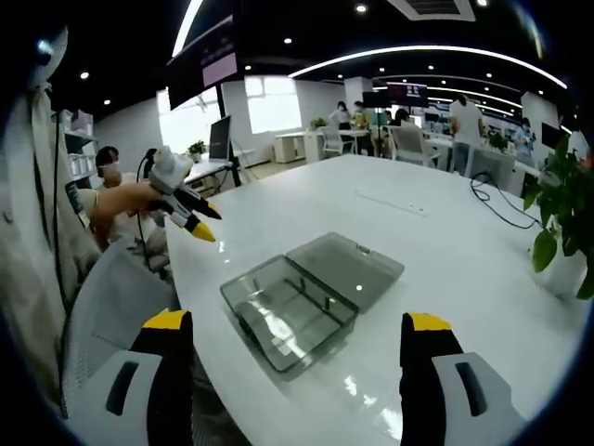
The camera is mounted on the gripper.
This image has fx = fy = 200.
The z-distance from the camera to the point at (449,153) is 70.6 inches.
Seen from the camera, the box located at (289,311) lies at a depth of 10.3 inches.
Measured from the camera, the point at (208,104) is 143.9 inches away.
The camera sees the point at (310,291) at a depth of 11.0 inches.
